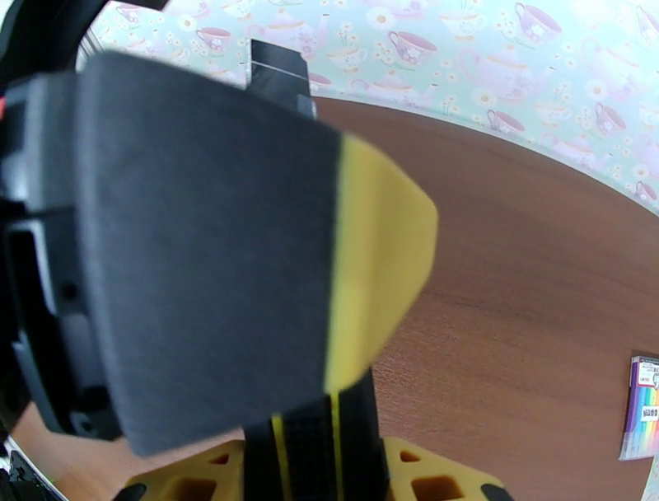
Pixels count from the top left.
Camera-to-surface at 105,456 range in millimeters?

About 326mm.

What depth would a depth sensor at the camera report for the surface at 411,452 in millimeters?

About 78mm.

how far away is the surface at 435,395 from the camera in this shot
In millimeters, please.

About 320mm.

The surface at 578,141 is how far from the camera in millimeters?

About 388mm.

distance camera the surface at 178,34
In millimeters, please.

About 454mm.

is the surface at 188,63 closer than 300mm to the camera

Nope.

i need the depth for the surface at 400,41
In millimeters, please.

About 385mm.

